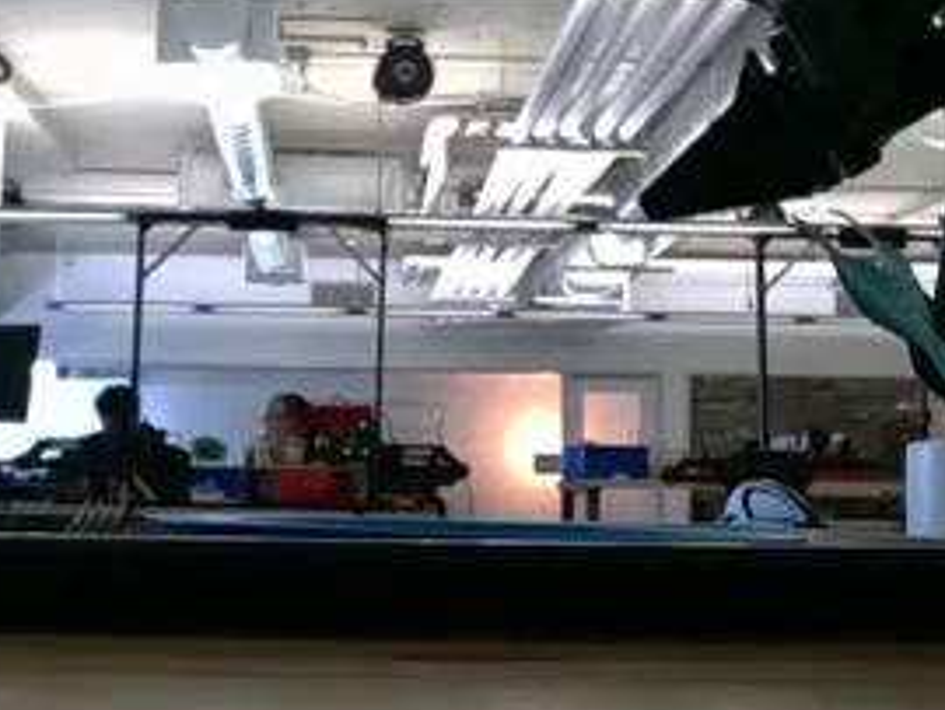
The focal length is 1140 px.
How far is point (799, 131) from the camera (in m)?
0.460
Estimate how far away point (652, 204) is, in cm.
50.9
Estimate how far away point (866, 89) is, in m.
0.411
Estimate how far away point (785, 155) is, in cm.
47.5
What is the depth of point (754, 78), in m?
0.466
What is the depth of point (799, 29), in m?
0.418
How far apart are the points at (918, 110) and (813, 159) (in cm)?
6.1
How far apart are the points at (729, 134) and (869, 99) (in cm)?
8.3
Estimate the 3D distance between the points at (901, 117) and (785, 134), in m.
0.054
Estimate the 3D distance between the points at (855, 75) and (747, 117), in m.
0.075
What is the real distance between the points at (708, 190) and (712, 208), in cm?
3.7
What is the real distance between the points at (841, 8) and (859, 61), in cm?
2.1
